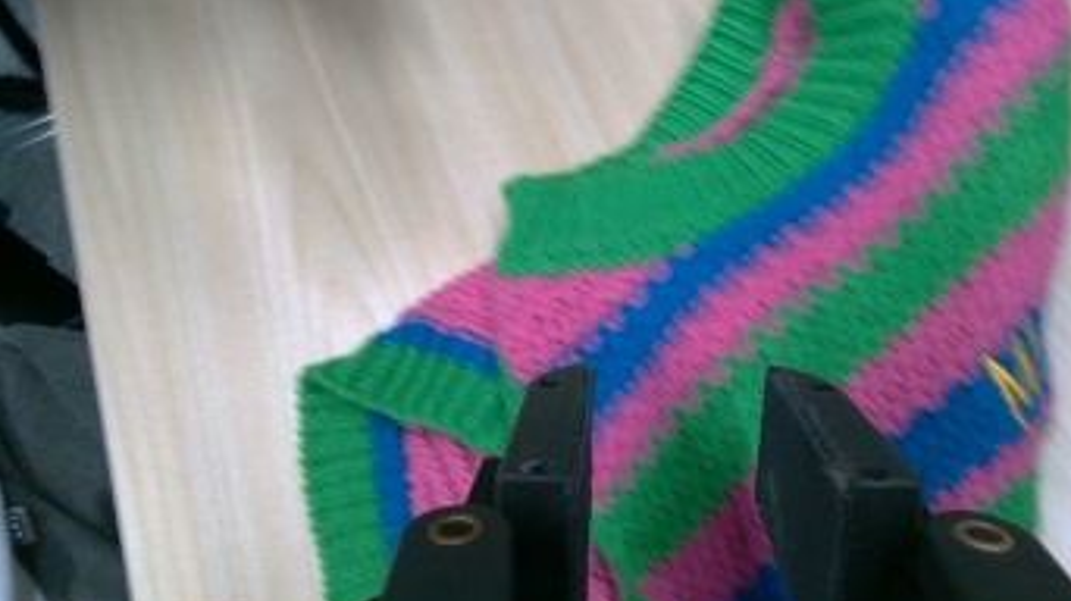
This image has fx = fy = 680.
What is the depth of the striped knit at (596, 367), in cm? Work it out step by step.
Physical span ≈ 16.1 cm
Edge pixels: (314, 367), (1044, 367)
Apparent span = 1044 − 314 = 730 px
Distance = focal length × physical span ÷ apparent span = 680 × 16.1 ÷ 730 = 15.0 cm
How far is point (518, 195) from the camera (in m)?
0.17
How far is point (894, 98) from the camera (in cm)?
15.5
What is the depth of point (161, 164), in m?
0.19
